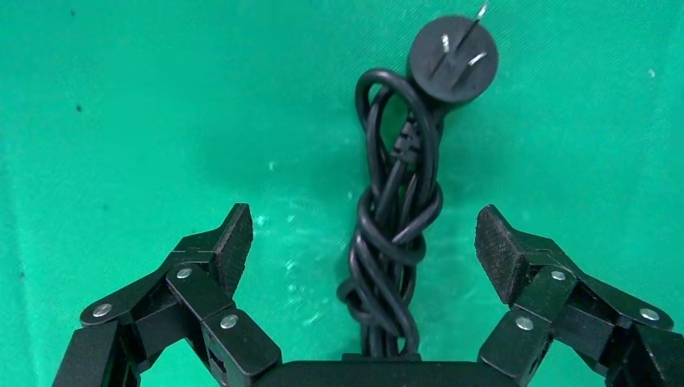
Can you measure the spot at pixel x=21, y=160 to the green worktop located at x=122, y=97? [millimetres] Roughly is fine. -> 71 millimetres
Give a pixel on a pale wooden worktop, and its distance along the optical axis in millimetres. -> pale wooden worktop not found
